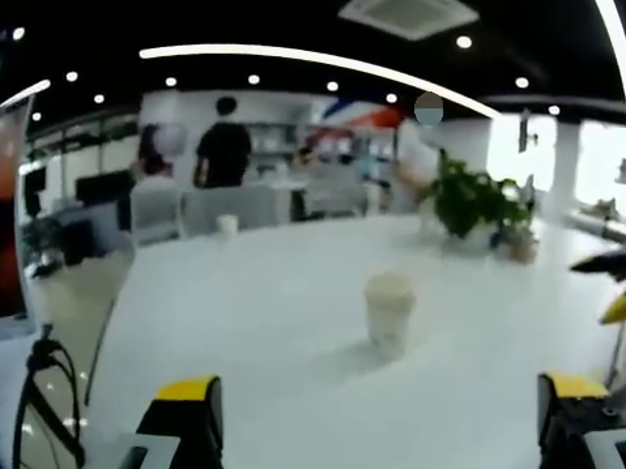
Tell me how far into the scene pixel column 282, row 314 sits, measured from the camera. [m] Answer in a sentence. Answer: In this image, the depth of pixel column 282, row 314 is roughly 0.51 meters.
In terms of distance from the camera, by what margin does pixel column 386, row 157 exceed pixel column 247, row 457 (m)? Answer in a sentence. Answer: Depth-wise, pixel column 386, row 157 exceeds pixel column 247, row 457 by 5.92 meters.
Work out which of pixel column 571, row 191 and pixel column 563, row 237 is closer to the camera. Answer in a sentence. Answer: Checking pixel column 571, row 191 against pixel column 563, row 237, the one with less depth is pixel column 563, row 237.
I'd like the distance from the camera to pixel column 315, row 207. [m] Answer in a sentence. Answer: From where the picture was taken, pixel column 315, row 207 is about 3.00 meters away.
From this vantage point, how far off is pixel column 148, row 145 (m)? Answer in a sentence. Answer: The depth at pixel column 148, row 145 is 2.36 meters.
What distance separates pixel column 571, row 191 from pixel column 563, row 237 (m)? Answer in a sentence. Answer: As the crow flies, pixel column 571, row 191 to pixel column 563, row 237 is 4.22 meters.
